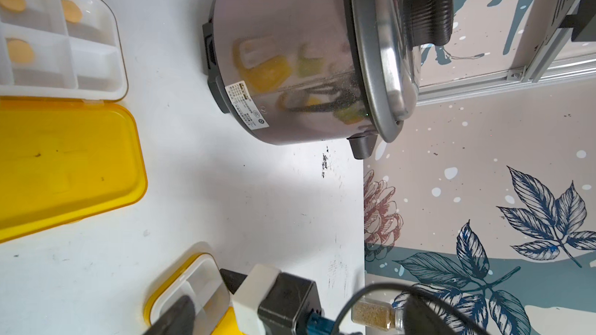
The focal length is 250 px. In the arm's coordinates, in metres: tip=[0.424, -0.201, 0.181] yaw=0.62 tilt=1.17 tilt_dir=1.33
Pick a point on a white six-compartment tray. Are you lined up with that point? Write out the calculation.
White six-compartment tray: at (77, 68)
Going straight down, the gripper lands at: (95, 262)
Gap right in the picture ≈ -0.031 m
Gap up in the picture ≈ 0.119 m
Picture right, in the arm's axes = (cos(yaw), sin(yaw)) = (cos(0.62), sin(0.62)) = (0.814, 0.581)
Picture up, in the arm's axes = (-sin(yaw), cos(yaw)) = (-0.581, 0.814)
Move = gap right × picture right + gap up × picture up = -0.031 × (0.814, 0.581) + 0.119 × (-0.581, 0.814) = (-0.094, 0.079) m
New position = tip + move = (0.424, -0.201) + (-0.094, 0.079) = (0.330, -0.122) m
Distance to move = √((-0.094)² + 0.079²) = 0.123 m
Lined up (within 0.02 m)? 0.123 ≥ 0.02, so no
